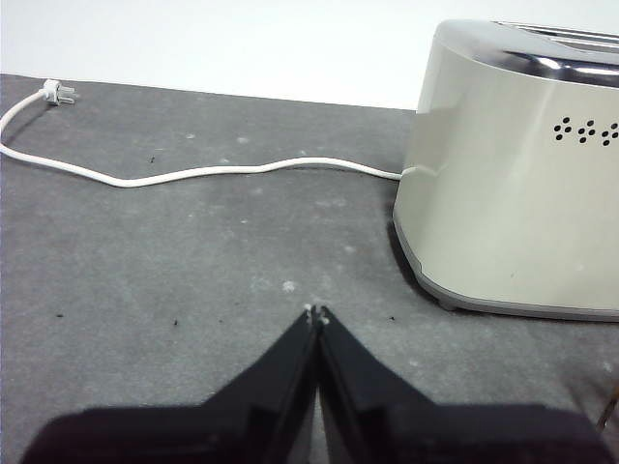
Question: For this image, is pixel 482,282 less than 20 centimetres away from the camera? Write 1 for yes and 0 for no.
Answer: 0

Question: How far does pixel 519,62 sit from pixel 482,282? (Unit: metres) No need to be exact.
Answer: Best guess: 0.14 metres.

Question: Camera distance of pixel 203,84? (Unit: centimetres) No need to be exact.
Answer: 72 centimetres or so.

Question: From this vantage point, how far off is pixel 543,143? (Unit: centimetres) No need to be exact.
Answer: Depth: 24 centimetres.

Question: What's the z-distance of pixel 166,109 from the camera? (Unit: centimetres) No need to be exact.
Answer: Pixel 166,109 sits about 63 centimetres away.

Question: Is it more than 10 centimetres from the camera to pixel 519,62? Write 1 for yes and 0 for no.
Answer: 1

